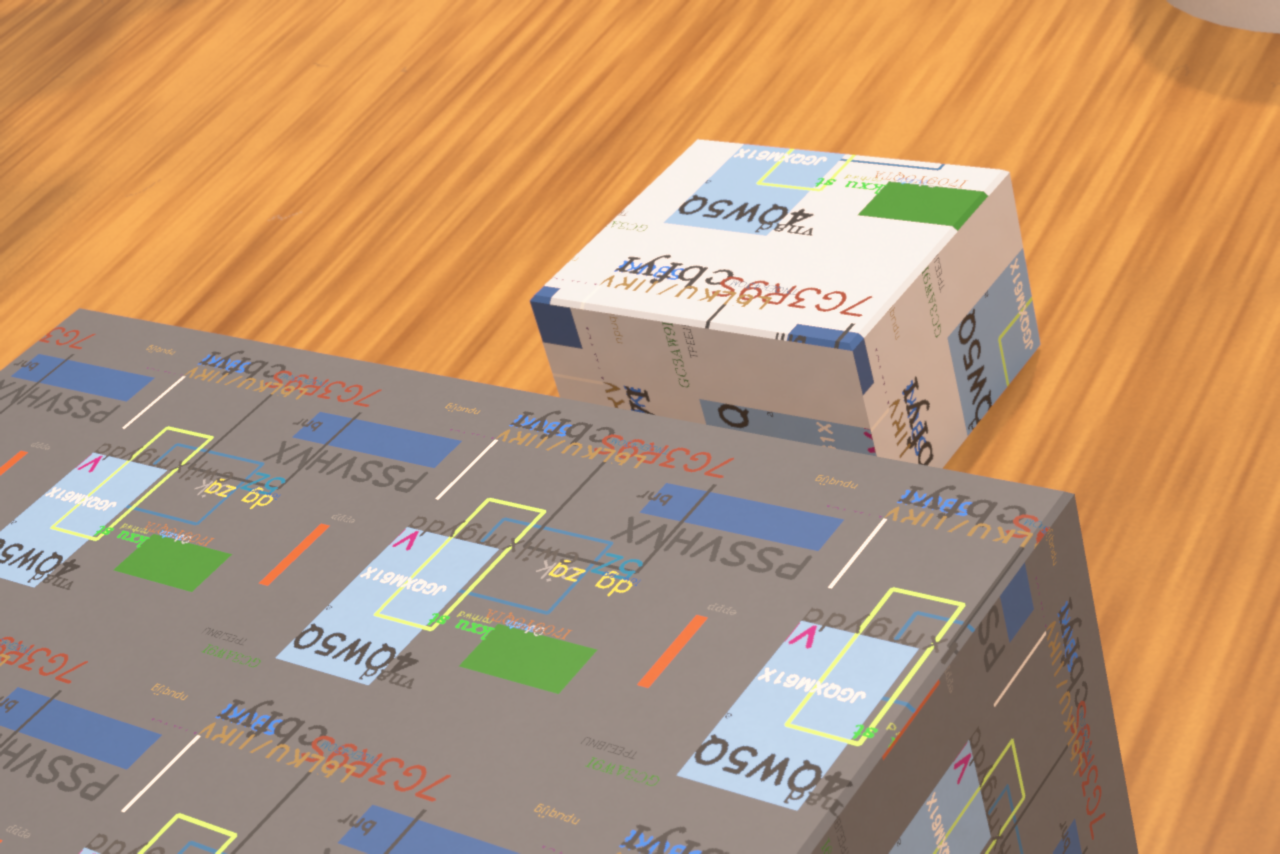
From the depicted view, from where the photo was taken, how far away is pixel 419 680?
270mm

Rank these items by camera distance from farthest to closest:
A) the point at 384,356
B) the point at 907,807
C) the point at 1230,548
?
the point at 384,356 → the point at 1230,548 → the point at 907,807

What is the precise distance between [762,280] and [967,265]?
0.109 ft

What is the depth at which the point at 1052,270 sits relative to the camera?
0.425 metres

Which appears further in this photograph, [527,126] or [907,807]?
[527,126]

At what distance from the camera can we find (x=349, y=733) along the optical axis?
26.5 cm

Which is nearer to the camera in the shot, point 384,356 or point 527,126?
point 384,356

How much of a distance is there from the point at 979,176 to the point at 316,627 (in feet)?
0.504

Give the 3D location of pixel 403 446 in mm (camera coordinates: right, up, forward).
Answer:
(-31, -3, 311)

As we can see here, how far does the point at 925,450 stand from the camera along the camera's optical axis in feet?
1.239

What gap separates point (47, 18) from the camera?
0.652 m

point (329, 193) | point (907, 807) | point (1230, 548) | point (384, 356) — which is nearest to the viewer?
point (907, 807)

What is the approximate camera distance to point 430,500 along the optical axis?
299mm

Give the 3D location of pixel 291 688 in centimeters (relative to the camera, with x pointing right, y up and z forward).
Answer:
(-4.0, -3.0, 27.4)

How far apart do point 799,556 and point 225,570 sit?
0.075 metres

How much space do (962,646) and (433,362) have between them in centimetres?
21.4

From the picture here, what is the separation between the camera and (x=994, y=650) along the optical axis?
0.851 feet

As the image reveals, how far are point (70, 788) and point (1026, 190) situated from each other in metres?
0.242

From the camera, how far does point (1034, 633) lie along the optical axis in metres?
0.267

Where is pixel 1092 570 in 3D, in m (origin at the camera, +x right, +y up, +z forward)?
(0.068, -0.021, 0.355)

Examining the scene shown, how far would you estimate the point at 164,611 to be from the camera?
293mm

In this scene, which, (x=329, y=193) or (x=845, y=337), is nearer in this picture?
(x=845, y=337)

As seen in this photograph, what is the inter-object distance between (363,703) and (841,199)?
15.4 cm
